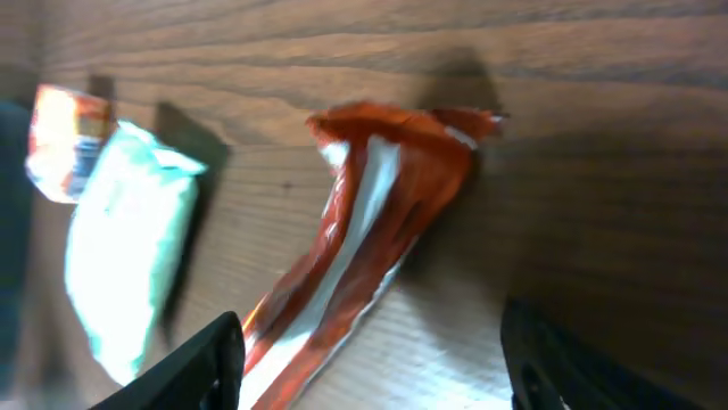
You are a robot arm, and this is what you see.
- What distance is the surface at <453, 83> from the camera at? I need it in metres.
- That's 0.110 m.
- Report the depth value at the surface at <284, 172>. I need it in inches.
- I'd estimate 6.0 in.
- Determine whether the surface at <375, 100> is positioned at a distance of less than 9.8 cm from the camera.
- No
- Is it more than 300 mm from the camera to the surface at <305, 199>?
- No
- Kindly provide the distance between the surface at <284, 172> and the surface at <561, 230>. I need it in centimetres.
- 10.2 cm or so.
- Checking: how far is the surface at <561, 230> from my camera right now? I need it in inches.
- 3.6 in, roughly.
